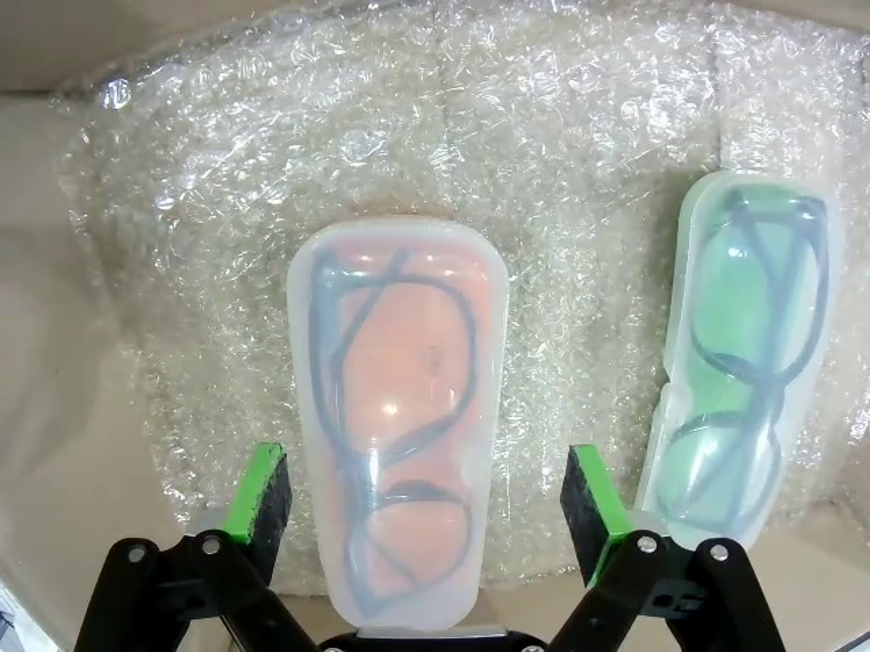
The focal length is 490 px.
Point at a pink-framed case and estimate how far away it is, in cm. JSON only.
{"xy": [397, 448], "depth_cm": 16.5}
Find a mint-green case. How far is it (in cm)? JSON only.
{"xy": [741, 367], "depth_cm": 14.6}
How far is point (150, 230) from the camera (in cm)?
14.6
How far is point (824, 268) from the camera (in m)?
0.13
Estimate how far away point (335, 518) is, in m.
0.18
